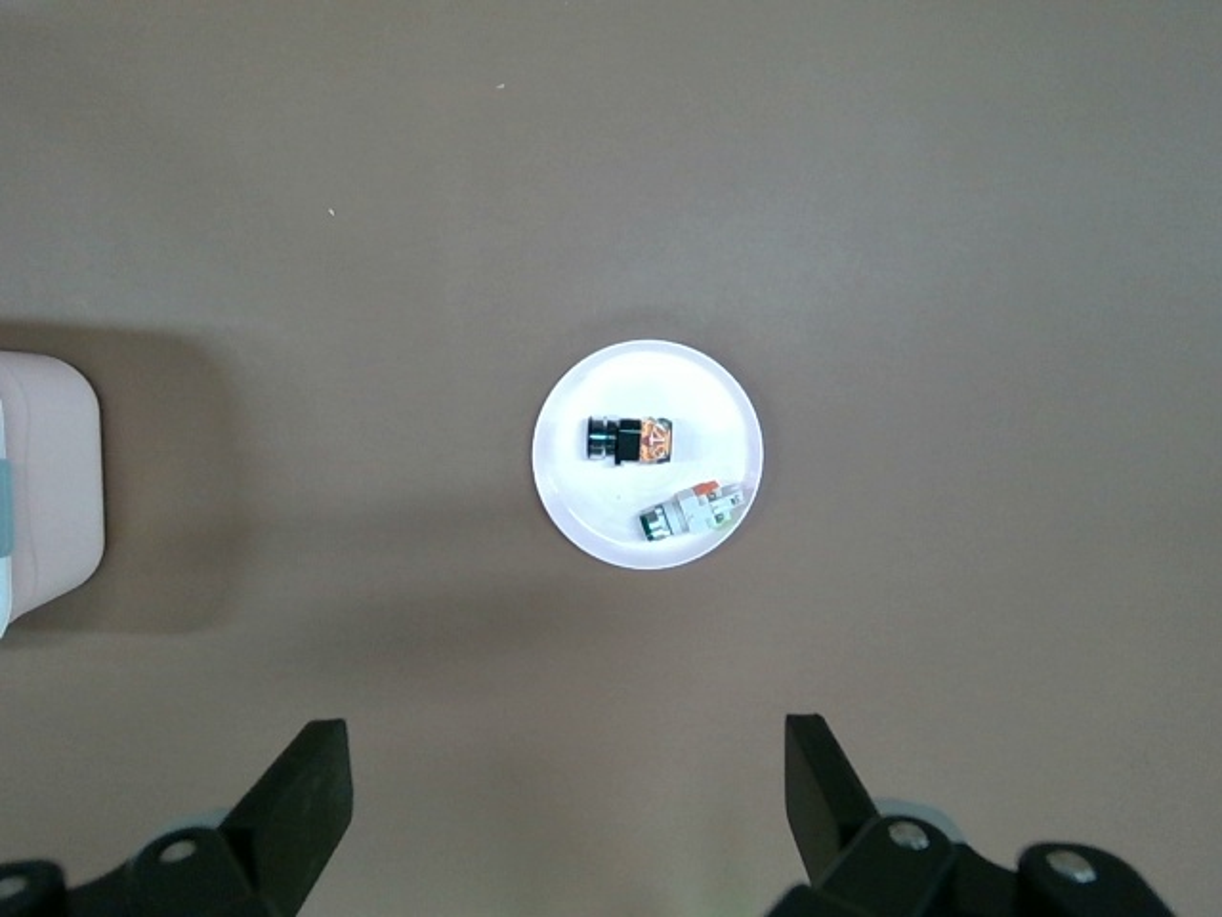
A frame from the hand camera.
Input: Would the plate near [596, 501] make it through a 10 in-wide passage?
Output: yes
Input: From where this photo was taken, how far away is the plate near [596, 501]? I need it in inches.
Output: 24.0 in
